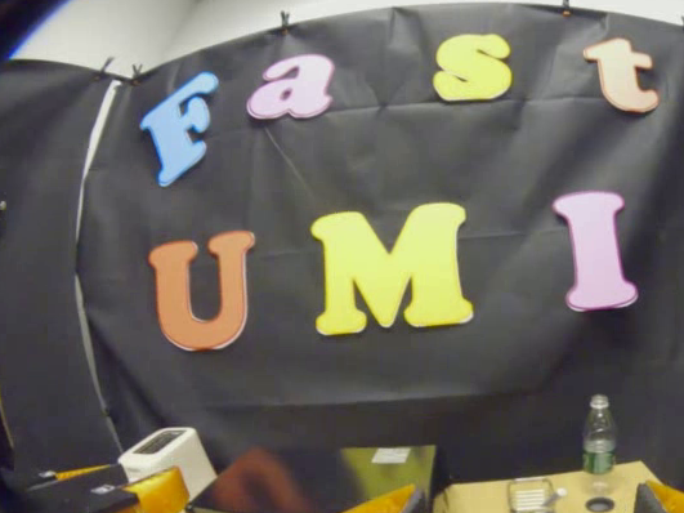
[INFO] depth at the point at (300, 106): 1.04 m
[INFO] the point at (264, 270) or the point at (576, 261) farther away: the point at (264, 270)
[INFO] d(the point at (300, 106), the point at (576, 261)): 0.83 m
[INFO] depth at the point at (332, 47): 1.06 m
